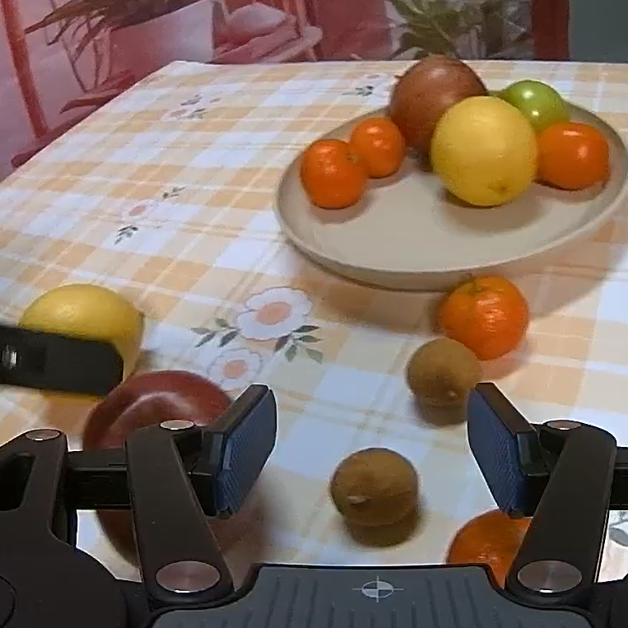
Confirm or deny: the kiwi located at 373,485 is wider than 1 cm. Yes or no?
Yes.
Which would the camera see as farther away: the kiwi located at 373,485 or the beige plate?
The beige plate.
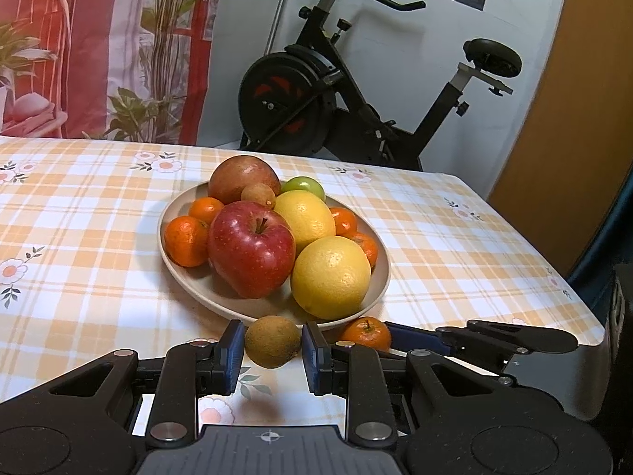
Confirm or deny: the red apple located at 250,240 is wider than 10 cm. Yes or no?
No.
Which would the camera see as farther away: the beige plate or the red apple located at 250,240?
The beige plate.
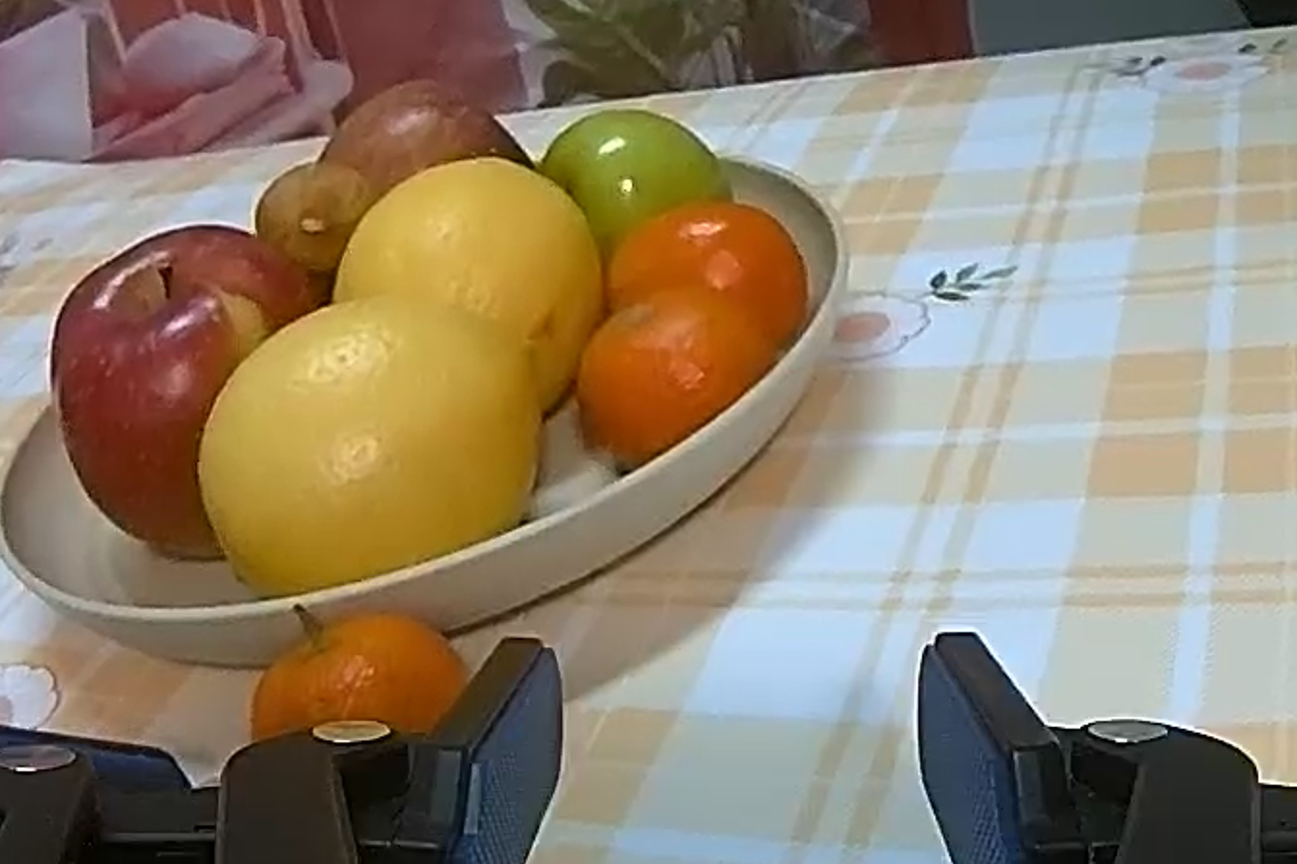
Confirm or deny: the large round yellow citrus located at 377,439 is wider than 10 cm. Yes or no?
No.
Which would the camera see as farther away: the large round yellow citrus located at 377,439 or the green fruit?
The green fruit.
